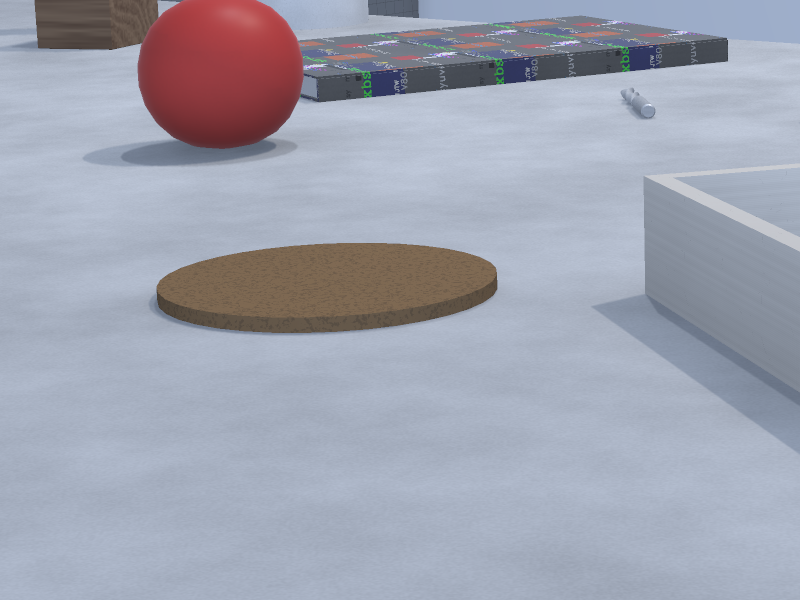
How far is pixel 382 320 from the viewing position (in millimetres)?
551

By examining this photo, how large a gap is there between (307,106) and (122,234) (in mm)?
277

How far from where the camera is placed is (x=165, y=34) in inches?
32.26

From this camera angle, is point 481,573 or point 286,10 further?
point 286,10

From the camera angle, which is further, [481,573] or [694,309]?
[694,309]

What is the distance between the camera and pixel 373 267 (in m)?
0.603

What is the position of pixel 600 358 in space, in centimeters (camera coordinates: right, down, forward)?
(4.7, 1.4, 51.4)

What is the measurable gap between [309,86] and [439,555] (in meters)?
0.607

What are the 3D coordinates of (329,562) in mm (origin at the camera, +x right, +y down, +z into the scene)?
(-12, 46, 384)

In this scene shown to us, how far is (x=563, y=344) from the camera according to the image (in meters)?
0.528

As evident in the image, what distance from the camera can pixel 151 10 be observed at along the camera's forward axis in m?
1.232

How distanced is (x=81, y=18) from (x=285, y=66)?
407mm

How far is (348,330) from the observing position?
0.550 m

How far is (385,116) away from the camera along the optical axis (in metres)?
0.911

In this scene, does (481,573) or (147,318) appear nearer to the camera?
(481,573)

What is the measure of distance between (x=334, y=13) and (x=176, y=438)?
826mm

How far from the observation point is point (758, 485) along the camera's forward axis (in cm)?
41.7
